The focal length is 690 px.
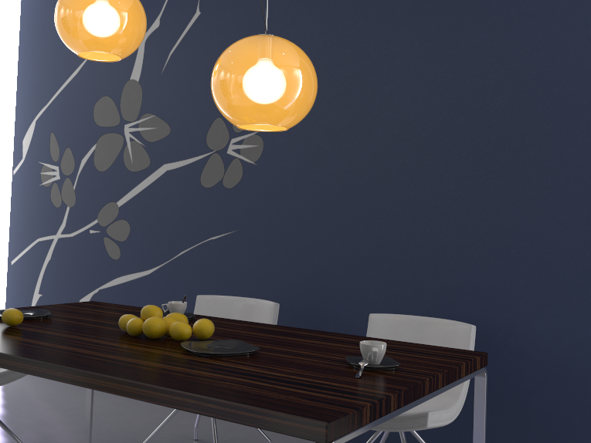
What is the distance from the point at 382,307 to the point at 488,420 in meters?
0.77

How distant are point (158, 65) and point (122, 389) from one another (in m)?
3.25

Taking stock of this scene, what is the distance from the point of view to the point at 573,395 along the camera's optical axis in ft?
10.4

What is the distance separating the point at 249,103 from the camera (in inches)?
84.5

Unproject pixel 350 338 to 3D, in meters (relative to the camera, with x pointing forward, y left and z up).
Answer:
(2.62, -0.21, -0.44)

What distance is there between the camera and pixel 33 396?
4.63m

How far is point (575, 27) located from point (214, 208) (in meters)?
2.32

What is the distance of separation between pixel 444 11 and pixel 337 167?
1009mm

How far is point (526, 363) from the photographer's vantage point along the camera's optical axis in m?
3.29

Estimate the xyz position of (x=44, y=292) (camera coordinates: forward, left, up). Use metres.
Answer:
(5.23, 1.91, -0.54)

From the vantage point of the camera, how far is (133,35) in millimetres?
2670

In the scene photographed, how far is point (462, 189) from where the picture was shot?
3.48m

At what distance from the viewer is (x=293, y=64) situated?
7.05 ft

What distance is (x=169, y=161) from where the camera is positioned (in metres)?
4.57

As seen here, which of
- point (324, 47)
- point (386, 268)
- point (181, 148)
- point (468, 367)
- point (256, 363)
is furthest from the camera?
point (181, 148)

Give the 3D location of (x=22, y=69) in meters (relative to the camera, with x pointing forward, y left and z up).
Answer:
(5.47, 2.20, 1.22)

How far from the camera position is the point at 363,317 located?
376cm

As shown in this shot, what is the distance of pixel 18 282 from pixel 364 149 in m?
3.16

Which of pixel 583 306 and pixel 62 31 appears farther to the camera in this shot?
pixel 583 306

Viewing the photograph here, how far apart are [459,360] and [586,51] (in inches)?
69.1

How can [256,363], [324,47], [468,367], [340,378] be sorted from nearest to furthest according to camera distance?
[340,378] < [256,363] < [468,367] < [324,47]

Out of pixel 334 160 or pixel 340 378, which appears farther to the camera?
pixel 334 160
